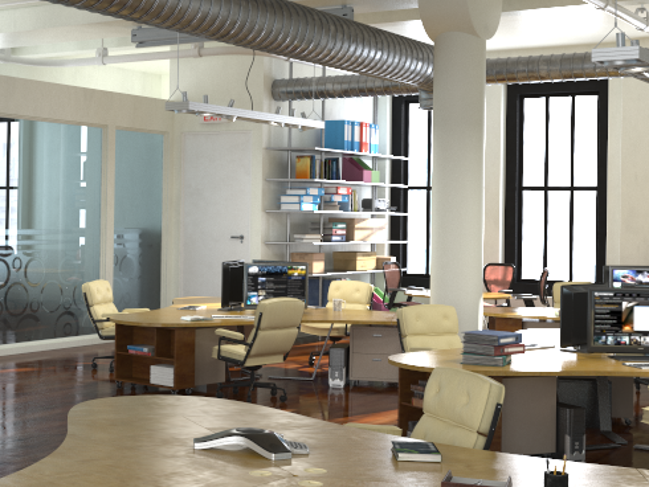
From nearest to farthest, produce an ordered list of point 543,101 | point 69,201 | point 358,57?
point 358,57
point 69,201
point 543,101

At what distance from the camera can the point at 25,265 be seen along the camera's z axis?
1471 cm

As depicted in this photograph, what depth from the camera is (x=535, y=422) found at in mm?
9201

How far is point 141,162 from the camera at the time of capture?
16846 mm

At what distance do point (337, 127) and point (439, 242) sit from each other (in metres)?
5.87

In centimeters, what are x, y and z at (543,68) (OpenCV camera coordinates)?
(253, -208, 1444)

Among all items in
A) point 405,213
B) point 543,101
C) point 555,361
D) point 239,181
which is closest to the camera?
point 555,361

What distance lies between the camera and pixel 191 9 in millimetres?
9356

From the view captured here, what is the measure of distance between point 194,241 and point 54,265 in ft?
8.76

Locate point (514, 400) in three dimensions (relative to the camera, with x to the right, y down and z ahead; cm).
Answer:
(136, 115, 908)

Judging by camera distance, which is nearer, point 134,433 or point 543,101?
point 134,433

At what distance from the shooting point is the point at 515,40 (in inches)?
703

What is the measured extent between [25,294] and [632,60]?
892cm

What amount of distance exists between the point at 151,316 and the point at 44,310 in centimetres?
353

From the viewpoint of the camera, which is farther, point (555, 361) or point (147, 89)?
point (147, 89)

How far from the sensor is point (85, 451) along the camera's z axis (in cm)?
519

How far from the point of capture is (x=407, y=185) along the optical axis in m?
19.5

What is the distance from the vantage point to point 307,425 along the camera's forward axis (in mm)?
6136

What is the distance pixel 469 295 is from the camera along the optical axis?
12.3m

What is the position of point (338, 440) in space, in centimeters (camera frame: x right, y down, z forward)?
(5, 94, 578)

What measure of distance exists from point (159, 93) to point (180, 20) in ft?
42.0

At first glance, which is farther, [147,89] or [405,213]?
[147,89]

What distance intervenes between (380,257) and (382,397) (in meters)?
7.04
